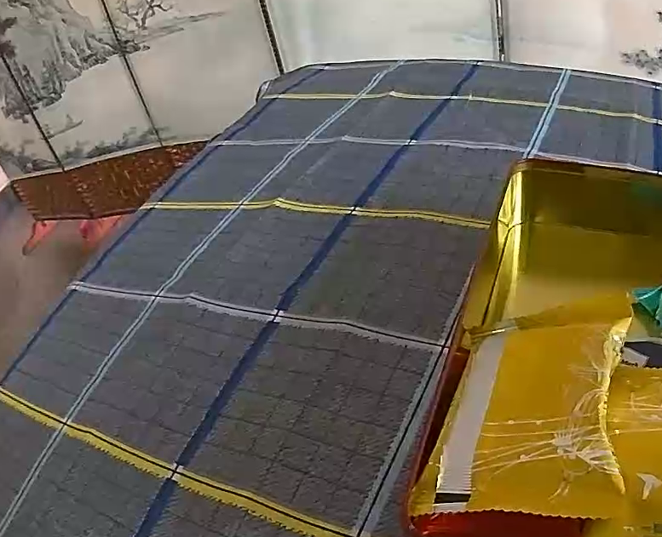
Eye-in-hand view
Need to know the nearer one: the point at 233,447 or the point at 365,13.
point at 233,447
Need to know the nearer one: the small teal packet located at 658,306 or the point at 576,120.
small teal packet located at 658,306
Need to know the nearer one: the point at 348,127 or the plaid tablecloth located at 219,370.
plaid tablecloth located at 219,370
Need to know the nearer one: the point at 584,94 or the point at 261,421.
point at 261,421
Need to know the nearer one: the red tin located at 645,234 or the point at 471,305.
point at 471,305
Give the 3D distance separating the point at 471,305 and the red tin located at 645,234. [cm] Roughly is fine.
15
